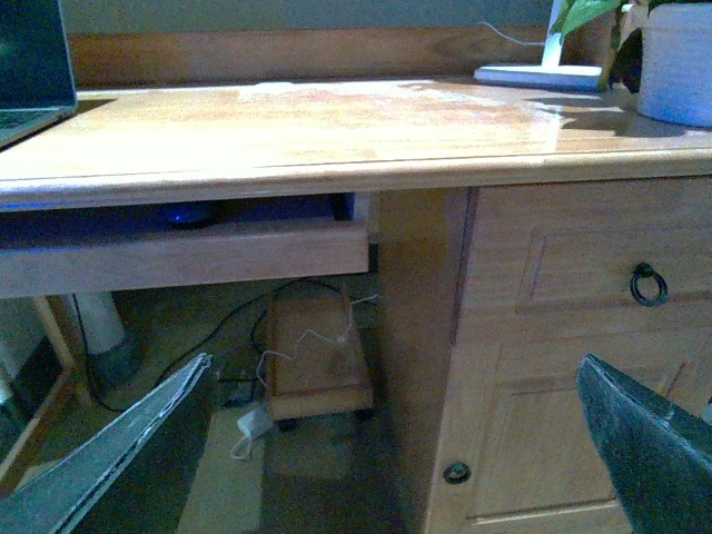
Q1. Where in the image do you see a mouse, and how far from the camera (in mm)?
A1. (189,214), 380 mm

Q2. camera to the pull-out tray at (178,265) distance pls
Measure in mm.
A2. 386

